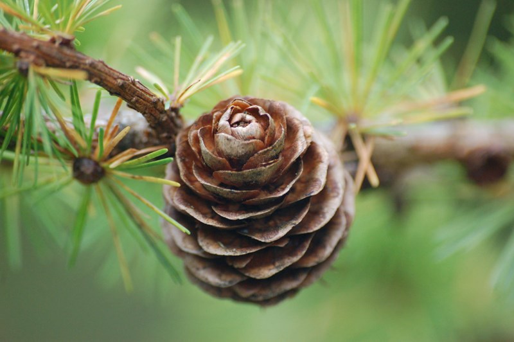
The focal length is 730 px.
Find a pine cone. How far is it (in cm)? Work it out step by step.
Pixel: (256, 201)
Opposite edges: (247, 97), (268, 303)
Span in the image = √((268 - 247)² + (303 - 97)²) = 207 px
Real span ≈ 2.7 cm
Distance = focal length · real span / span in the image = 730 · 2.7 / 207 = 9.5 cm
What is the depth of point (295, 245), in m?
0.097
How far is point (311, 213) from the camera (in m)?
0.097
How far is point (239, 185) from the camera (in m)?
0.094
